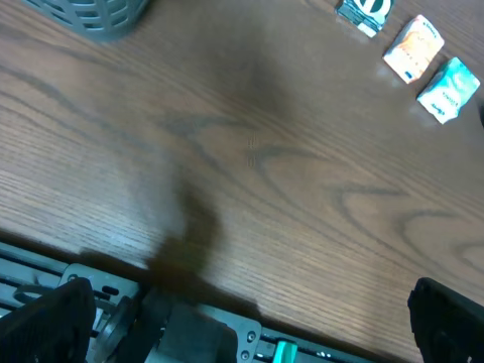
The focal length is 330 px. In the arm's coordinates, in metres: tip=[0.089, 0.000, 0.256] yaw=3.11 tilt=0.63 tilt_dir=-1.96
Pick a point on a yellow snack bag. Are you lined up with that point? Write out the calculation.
Yellow snack bag: at (415, 46)
Spot straight below the gripper: (184, 244)
Gap right in the image ~ 0.284 m
Gap up in the image ~ 0.254 m
Image right, in the arm's axes = (cos(yaw), sin(yaw)) = (cos(3.11), sin(3.11)) = (-1.000, 0.032)
Image up, in the arm's axes = (-sin(yaw), cos(yaw)) = (-0.032, -1.000)
Move = gap right * image right + gap up * image up = 0.284 * (-1.000, 0.032) + 0.254 * (-0.032, -1.000) = (-0.292, -0.245) m
Target = tip + move = (0.089, 0.000) + (-0.292, -0.245) = (-0.203, -0.245) m
Distance to move = sqrt((-0.292)**2 + (-0.245)**2) = 0.381 m
Lined up (within 0.02 m)? 0.381 >= 0.02, so no
